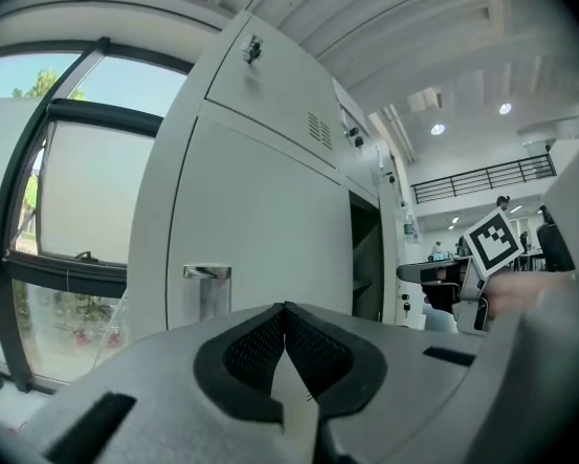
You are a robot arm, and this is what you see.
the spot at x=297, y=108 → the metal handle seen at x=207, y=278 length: 29.6 centimetres
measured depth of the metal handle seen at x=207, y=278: 12.3 centimetres
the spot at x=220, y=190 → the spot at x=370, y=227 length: 51.2 centimetres
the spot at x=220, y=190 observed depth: 13.8 centimetres
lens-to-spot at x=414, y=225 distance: 87.5 centimetres
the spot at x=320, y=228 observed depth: 23.3 centimetres
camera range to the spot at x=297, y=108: 23.6 centimetres
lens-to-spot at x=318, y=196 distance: 23.9 centimetres
